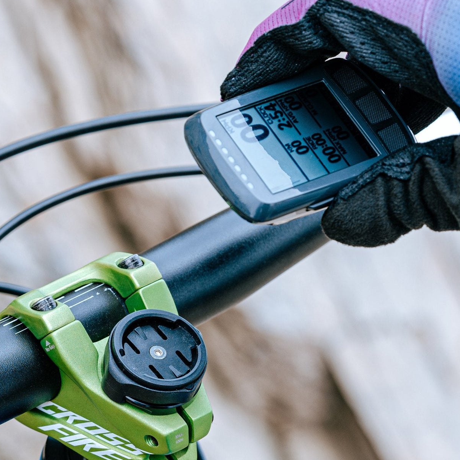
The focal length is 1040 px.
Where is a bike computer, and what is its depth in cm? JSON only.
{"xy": [296, 141], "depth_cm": 42.0}
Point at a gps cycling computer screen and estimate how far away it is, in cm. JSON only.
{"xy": [297, 136], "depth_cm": 42.1}
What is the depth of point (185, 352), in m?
0.385
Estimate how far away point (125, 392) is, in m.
0.373
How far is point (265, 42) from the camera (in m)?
0.416
